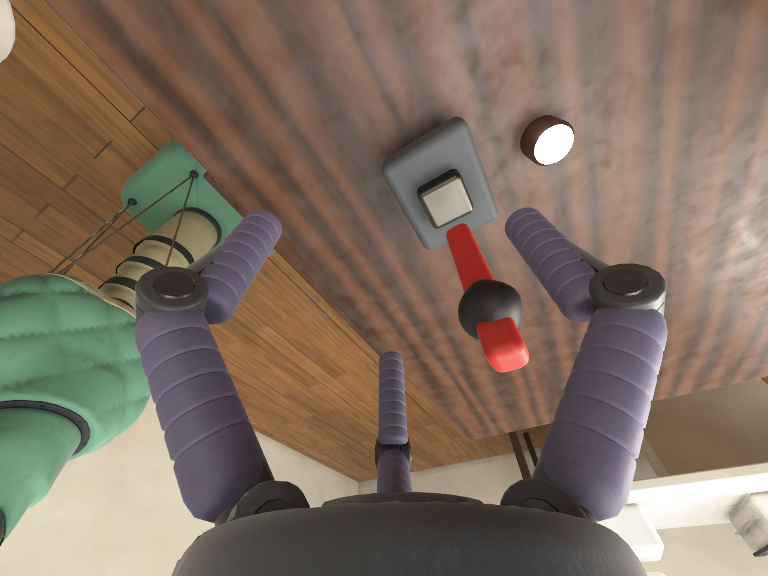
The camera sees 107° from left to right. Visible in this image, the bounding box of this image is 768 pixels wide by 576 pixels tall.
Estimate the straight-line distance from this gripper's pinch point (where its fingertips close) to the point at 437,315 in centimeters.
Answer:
51.8

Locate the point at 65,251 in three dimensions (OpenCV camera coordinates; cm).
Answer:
(-163.0, -18.7, 144.7)

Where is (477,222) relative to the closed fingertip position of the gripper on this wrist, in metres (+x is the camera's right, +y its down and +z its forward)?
(0.132, -0.091, 0.281)

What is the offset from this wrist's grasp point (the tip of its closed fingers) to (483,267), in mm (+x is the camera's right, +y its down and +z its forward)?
(80, -13, 107)

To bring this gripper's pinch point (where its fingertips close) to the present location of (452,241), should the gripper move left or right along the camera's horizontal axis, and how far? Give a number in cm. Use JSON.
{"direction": "right", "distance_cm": 6.5}

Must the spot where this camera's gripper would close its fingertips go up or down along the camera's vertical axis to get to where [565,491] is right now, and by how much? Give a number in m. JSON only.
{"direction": "down", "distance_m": 0.040}

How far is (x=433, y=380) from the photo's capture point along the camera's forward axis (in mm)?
801

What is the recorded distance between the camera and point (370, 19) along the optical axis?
321mm

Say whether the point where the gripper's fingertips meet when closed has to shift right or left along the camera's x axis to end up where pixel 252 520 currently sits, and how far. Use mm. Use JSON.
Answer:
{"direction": "left", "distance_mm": 21}

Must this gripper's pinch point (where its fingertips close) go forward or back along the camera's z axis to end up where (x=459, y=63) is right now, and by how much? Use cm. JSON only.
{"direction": "forward", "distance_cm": 21.6}

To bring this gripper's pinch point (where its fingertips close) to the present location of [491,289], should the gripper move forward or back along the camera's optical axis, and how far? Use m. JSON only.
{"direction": "forward", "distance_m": 0.070}

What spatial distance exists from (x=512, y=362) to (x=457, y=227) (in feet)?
0.524

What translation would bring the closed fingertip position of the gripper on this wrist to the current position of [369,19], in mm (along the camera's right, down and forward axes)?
(-20, -301, 191)

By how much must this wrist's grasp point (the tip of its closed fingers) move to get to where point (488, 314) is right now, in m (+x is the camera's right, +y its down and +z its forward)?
(0.068, 0.022, 0.065)

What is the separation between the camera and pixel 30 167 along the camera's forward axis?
1.179 m

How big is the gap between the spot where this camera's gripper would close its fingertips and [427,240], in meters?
0.314

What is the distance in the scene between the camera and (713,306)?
0.612m

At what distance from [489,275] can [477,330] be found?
0.174 feet

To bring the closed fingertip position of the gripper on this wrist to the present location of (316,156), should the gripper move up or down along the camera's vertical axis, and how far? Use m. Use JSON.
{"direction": "up", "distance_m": 0.190}

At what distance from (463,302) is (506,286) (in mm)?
32
